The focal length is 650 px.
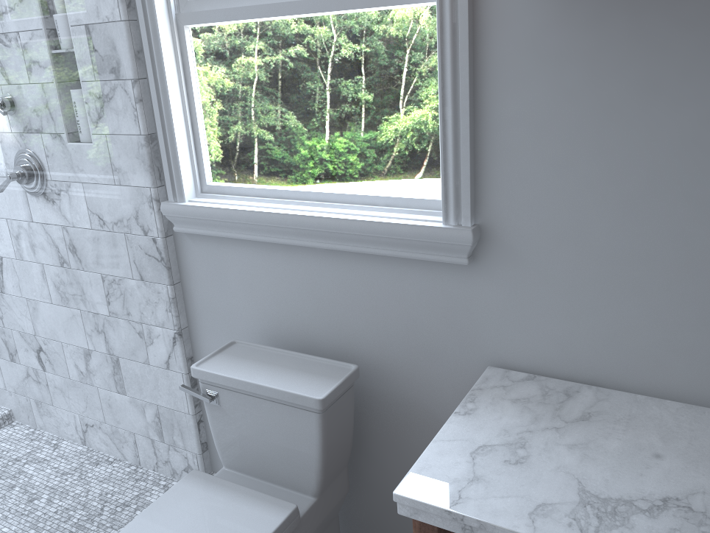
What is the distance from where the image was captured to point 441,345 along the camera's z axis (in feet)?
5.64

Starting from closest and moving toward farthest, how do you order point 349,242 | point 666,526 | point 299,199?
point 666,526 < point 349,242 < point 299,199

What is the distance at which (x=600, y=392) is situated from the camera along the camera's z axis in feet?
4.91

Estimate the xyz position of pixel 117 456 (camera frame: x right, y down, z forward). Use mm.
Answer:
(-1568, 1256, 4334)

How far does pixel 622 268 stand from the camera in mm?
1419

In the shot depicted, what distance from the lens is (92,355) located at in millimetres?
4289

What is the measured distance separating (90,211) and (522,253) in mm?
3702

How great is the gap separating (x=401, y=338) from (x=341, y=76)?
40.5 feet

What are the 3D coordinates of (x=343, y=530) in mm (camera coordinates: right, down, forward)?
(-38, 864, 2144)

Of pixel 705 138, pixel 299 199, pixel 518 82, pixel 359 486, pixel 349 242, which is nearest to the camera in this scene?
pixel 705 138

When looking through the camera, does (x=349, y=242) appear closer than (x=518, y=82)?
No

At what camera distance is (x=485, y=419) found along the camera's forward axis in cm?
143

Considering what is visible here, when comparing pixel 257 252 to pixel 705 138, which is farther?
pixel 257 252

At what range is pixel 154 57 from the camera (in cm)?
188

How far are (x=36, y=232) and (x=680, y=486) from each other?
422 centimetres

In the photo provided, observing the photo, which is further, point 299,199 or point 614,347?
point 299,199

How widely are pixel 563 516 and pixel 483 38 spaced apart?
973 millimetres

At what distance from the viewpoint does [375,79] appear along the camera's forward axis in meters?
13.4

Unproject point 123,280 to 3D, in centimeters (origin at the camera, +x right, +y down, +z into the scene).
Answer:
(-157, 9, 445)

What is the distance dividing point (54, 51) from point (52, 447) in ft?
8.99

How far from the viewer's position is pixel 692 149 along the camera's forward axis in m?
1.28

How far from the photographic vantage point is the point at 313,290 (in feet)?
6.17

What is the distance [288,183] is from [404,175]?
2.46 metres
